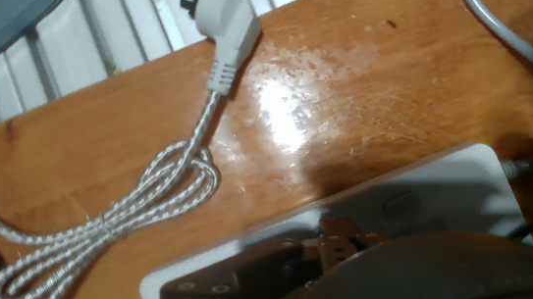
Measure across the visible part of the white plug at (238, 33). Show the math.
Real size: about 3.1 cm
Opposite edges: (211, 38), (260, 30)
Size in pixels = sqrt((260 - 211)^2 + (38 - 30)^2) = 50 px
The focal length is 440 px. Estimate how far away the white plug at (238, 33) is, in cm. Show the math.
Depth = focal length * real size / size in pixels = 440 * 3.1 / 50 = 27.3 cm
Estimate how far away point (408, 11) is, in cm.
28.1
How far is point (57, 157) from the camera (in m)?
0.297
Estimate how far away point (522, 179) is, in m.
0.269
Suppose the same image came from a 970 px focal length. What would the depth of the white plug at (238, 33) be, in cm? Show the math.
Depth = focal length * real size / size in pixels = 970 * 3.1 / 50 = 60.1 cm
